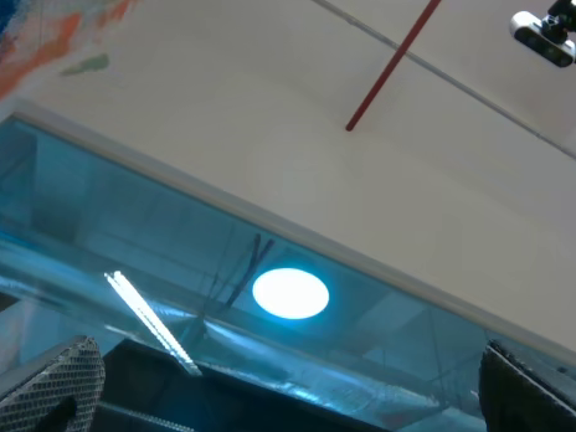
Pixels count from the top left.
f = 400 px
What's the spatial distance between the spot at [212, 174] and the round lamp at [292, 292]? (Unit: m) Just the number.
1.26
